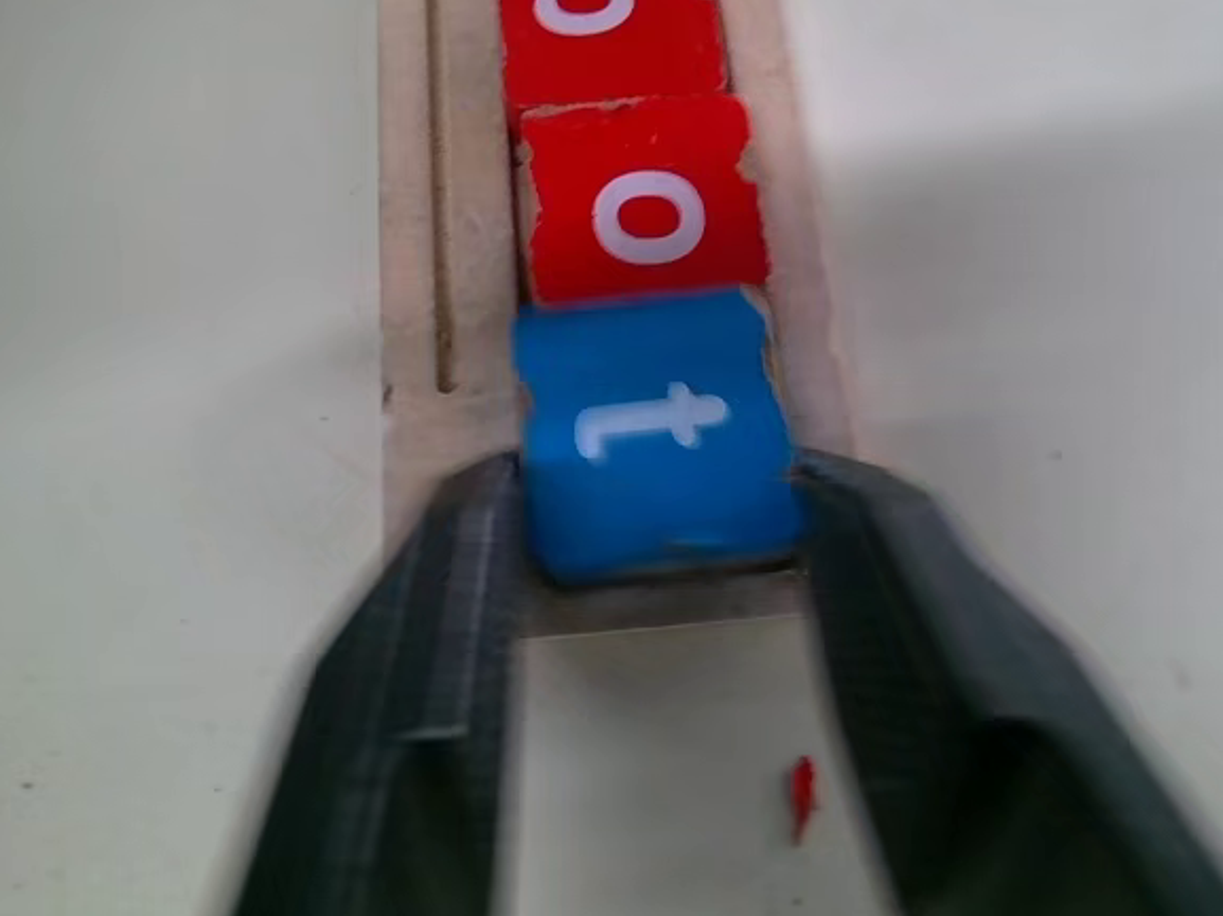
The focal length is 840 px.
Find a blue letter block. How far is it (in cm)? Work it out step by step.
Location: (656, 448)
Endpoints: (641, 304), (668, 566)
Apparent size = √((668 − 641)² + (566 − 304)²) = 263 px
True size ≈ 3.1 cm
Depth = focal length × true size / apparent size = 840 × 3.1 / 263 = 9.9 cm
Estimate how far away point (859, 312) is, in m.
0.115
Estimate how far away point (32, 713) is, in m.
0.106
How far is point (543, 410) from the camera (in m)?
0.097
